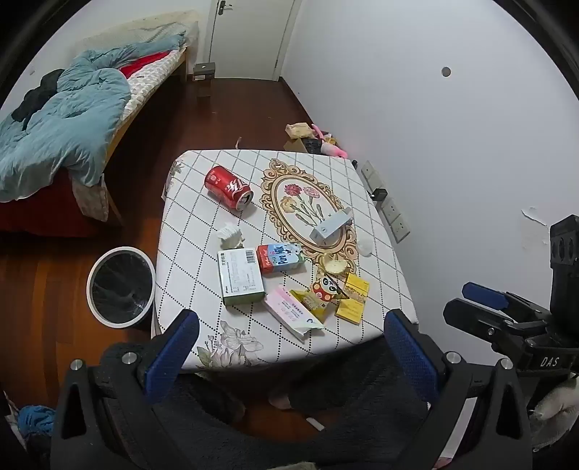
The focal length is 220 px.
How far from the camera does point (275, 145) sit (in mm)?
1379

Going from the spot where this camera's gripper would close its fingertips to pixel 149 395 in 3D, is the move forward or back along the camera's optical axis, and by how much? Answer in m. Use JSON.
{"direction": "back", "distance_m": 0.076}

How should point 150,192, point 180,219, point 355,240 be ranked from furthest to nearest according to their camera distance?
point 150,192, point 355,240, point 180,219

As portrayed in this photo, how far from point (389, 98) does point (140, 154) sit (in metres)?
1.453

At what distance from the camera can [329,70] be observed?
1.199 m

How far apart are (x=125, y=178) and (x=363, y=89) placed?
1.433m

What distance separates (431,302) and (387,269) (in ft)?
1.369

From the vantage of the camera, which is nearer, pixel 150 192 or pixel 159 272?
pixel 159 272

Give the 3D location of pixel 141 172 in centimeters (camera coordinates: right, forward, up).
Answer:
(-87.2, 101.2, 42.4)

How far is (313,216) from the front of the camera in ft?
1.799

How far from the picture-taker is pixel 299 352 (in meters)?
0.375

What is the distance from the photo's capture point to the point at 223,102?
1603mm

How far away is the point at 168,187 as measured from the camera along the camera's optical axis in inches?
19.97

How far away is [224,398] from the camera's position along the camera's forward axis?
468mm

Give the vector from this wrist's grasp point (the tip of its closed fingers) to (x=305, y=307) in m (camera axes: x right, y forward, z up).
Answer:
(0.027, 0.277, -0.084)

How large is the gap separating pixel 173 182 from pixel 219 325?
0.380 meters

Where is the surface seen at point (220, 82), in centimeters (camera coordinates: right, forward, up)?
(-79.4, 187.8, 181.8)

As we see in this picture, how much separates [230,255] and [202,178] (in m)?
0.279

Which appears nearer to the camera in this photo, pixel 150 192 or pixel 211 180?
pixel 211 180

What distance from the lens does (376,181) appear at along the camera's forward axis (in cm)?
98.8

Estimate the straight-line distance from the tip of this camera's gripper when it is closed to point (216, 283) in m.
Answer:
0.312

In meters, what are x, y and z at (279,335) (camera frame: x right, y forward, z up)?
(-0.023, 0.382, -0.166)

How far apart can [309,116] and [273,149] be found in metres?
0.561

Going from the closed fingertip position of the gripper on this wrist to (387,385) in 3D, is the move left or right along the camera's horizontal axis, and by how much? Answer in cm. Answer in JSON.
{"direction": "right", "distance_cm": 18.0}

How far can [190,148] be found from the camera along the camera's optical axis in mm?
1191

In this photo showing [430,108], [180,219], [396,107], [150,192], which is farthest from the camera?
[150,192]

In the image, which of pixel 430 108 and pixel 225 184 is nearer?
pixel 225 184
